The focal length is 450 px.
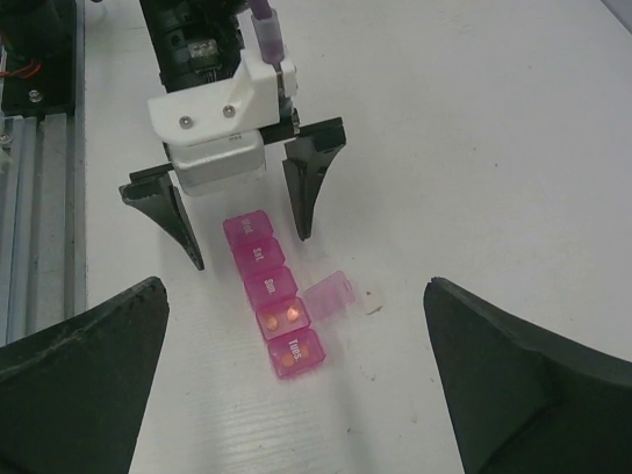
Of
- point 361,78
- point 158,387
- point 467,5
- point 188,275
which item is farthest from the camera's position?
point 467,5

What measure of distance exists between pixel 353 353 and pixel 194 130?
0.235 metres

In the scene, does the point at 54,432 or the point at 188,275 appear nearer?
the point at 54,432

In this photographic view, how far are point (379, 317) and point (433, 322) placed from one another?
0.803ft

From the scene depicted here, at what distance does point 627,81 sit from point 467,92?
0.215m

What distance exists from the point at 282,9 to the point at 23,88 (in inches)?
12.48

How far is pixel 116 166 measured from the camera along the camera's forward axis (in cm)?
43.1

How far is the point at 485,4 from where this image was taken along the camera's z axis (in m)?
0.619

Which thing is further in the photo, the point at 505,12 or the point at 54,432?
the point at 505,12

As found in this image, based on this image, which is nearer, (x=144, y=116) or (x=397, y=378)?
(x=397, y=378)

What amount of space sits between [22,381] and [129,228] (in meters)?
0.353

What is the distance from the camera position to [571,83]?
554mm

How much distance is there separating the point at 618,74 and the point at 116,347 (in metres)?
0.670

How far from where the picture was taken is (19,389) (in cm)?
6.9

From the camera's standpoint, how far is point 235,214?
41.8cm

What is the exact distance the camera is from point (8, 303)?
358 millimetres

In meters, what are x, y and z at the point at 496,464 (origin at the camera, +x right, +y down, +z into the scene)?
(0.039, 0.049, 0.098)

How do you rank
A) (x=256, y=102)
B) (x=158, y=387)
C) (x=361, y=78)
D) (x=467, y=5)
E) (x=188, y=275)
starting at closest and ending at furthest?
(x=256, y=102) < (x=158, y=387) < (x=188, y=275) < (x=361, y=78) < (x=467, y=5)

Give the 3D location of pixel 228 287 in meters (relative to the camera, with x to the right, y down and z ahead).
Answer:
(-0.075, 0.043, 0.382)

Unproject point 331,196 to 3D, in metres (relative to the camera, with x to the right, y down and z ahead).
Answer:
(0.015, -0.039, 0.438)

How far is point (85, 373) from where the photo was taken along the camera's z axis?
9.1 cm

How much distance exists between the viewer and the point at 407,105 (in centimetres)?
50.9

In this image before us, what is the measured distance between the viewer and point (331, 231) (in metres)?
0.419
